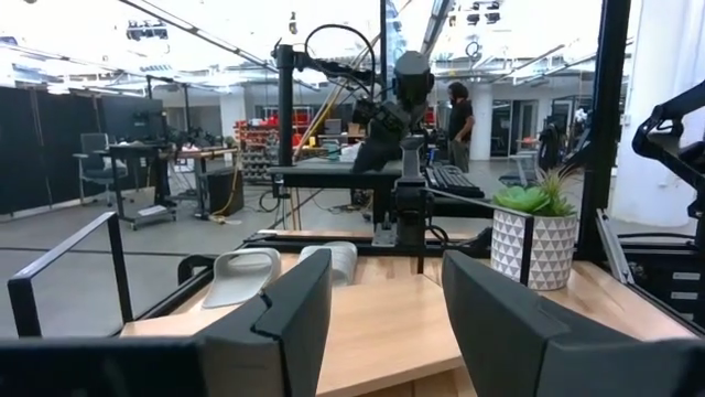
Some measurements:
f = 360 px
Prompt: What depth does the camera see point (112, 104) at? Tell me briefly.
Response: Looking through the camera, point (112, 104) is about 3.77 m away.

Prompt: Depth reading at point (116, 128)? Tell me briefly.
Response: The z-distance from the camera to point (116, 128) is 3.82 m.

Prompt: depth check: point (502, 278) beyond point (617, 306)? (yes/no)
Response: No

